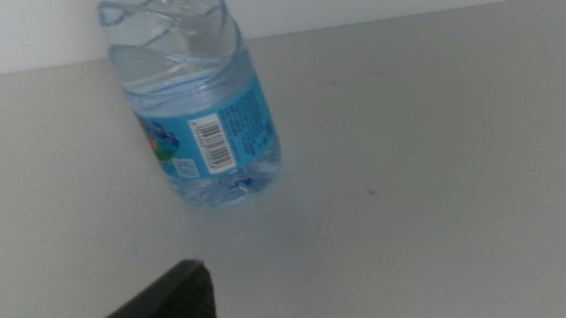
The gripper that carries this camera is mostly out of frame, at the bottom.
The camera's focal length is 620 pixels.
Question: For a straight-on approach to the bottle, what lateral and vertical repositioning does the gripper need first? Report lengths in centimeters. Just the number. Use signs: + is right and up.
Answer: (-9.9, 0.9)

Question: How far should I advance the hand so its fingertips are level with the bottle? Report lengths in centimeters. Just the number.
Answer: 19.5

